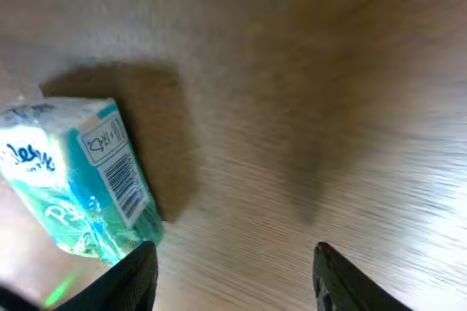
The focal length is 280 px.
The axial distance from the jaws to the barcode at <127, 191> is 25 mm.
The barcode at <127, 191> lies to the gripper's left.
